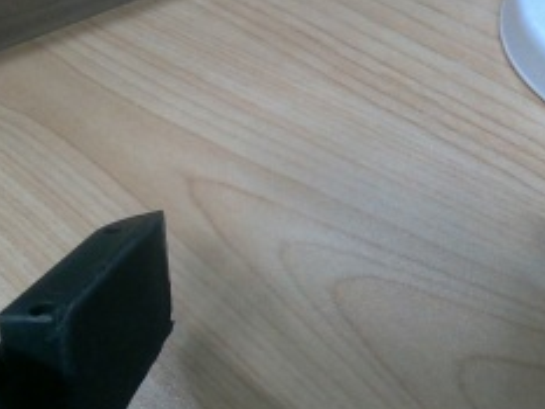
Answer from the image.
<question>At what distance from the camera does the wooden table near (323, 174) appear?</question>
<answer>approx. 12.4 centimeters</answer>
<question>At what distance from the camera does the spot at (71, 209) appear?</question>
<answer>approx. 13.2 centimeters</answer>
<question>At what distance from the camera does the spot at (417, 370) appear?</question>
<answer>approx. 9.6 centimeters</answer>
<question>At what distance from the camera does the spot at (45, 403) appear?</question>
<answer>approx. 6.3 centimeters</answer>
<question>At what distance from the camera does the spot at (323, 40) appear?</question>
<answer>approx. 14.9 centimeters</answer>
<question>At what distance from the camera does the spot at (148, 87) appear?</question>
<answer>approx. 15.0 centimeters</answer>
